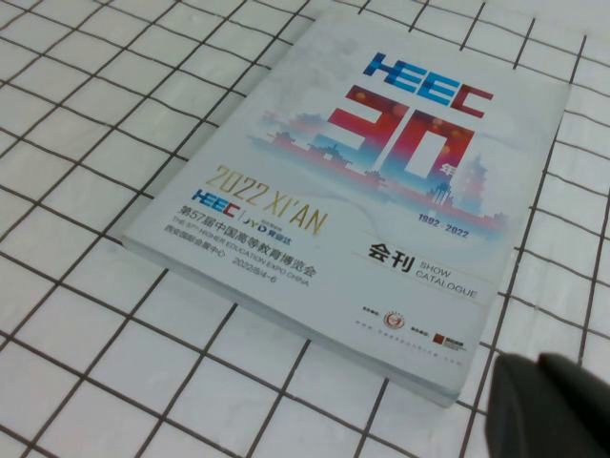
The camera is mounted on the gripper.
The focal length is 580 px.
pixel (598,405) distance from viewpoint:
9.3 centimetres
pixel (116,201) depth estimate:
38.8 centimetres
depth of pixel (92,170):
40.2 centimetres
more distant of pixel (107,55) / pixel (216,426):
Pixel (107,55)
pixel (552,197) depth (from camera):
42.2 centimetres
